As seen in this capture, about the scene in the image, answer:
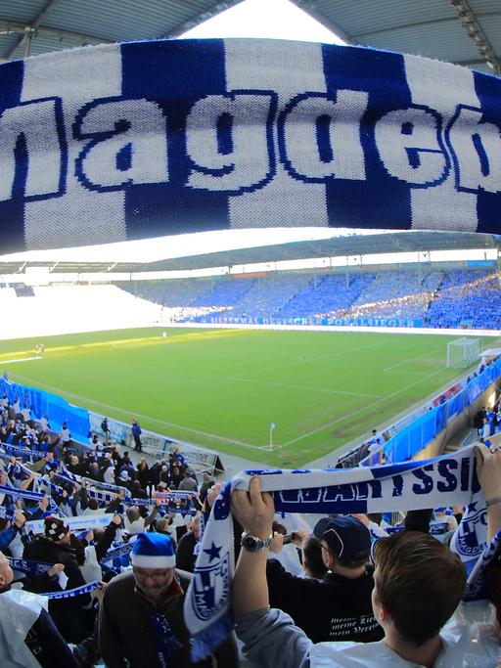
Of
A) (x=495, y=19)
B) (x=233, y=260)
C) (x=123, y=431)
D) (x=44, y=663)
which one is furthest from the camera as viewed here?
(x=233, y=260)

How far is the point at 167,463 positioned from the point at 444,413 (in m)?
7.59

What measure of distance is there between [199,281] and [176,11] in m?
68.0

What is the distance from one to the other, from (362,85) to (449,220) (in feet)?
1.37

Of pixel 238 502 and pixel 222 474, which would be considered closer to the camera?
pixel 238 502

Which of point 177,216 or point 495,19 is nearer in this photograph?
point 177,216

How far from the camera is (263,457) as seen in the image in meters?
13.1

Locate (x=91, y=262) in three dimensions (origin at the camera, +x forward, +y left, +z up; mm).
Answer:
(59844, 19172, 8613)

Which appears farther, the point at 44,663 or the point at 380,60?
the point at 44,663

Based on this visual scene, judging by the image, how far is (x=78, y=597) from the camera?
3.38 m

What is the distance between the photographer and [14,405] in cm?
1684

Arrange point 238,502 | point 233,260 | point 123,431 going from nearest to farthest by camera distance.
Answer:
point 238,502 → point 123,431 → point 233,260

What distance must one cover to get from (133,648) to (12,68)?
1.98 metres

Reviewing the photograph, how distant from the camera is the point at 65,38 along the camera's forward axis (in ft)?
19.1

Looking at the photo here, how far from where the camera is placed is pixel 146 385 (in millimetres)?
22625

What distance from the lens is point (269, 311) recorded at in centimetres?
5853

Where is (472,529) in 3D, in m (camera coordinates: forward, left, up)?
(1.37, -0.61, -0.54)

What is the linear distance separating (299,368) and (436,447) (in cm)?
1267

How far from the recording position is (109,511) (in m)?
6.61

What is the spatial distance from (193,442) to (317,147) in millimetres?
13916

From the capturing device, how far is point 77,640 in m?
3.32

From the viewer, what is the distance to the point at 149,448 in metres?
13.8

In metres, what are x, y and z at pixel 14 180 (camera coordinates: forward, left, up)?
(1.17, 0.56, 0.36)
